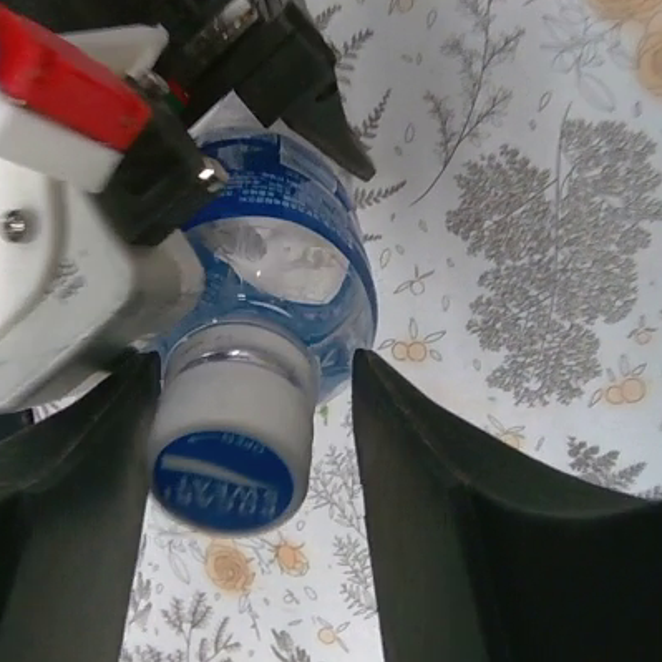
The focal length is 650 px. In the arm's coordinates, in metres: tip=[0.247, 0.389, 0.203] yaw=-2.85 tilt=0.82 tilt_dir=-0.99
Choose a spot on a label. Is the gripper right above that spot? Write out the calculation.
Label: at (218, 480)
Spot straight below the gripper: (255, 364)
Gap right in the picture ≈ 0.006 m, ignoring height (the point only appears left of the landing spot because of the viewpoint)
Gap up in the picture ≈ -0.011 m
Picture right, in the arm's axes = (cos(yaw), sin(yaw)) = (cos(-2.85), sin(-2.85)) = (-0.958, -0.287)
Picture up, in the arm's axes = (-sin(yaw), cos(yaw)) = (0.287, -0.958)
Move = gap right · picture right + gap up · picture up = 0.006 · (-0.958, -0.287) + (-0.011) · (0.287, -0.958) = (-0.009, 0.009) m
Target = tip + move = (0.247, 0.389) + (-0.009, 0.009) = (0.238, 0.398) m
Distance to move = √((-0.009)² + 0.009²) = 0.013 m
Lined up (within 0.02 m)? 0.013 < 0.02, so yes
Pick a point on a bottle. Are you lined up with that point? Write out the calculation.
Bottle: at (281, 319)
Spot straight below the gripper: (255, 364)
Gap right in the picture ≈ 0.007 m
Gap up in the picture ≈ 0.012 m
Picture right, in the arm's axes = (cos(yaw), sin(yaw)) = (cos(-2.85), sin(-2.85)) = (-0.958, -0.287)
Picture up, in the arm's axes = (-sin(yaw), cos(yaw)) = (0.287, -0.958)
Move = gap right · picture right + gap up · picture up = 0.007 · (-0.958, -0.287) + 0.012 · (0.287, -0.958) = (-0.003, -0.014) m
Target = tip + move = (0.247, 0.389) + (-0.003, -0.014) = (0.244, 0.375) m
Distance to move = √((-0.003)² + (-0.014)²) = 0.014 m
Lined up (within 0.02 m)? 0.014 < 0.02, so yes
